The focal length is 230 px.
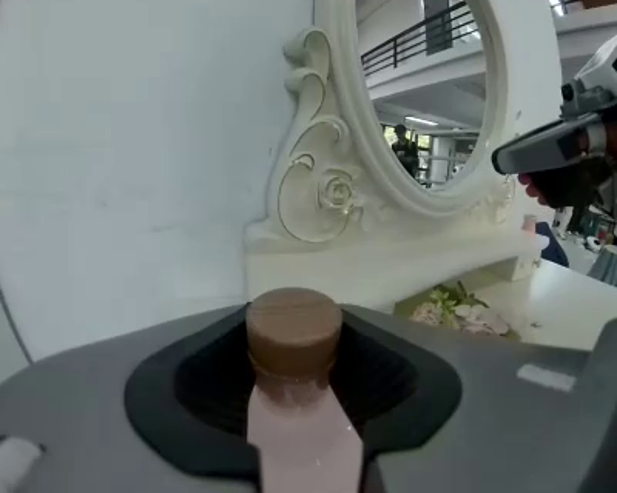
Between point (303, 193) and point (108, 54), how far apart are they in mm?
341

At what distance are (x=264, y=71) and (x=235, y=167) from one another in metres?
0.144

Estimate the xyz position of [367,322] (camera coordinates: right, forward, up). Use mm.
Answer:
(23, 92, -30)

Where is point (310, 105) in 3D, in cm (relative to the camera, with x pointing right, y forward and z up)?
(0.6, 27.9, 19.1)

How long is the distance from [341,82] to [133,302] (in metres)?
0.469

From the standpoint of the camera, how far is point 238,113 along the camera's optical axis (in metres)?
0.273

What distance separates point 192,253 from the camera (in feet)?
1.089

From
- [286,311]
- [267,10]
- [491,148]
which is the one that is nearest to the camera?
[286,311]

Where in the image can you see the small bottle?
(300, 430)

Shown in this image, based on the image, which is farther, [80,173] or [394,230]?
[394,230]

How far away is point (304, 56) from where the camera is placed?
9.72 inches

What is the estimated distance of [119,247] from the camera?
288 mm

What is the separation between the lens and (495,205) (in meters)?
0.508

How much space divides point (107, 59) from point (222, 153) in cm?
21.8

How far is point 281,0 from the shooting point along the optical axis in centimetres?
22.0

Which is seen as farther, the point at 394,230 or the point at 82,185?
the point at 394,230

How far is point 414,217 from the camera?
1.347 feet

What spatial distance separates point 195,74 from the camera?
23.2 centimetres
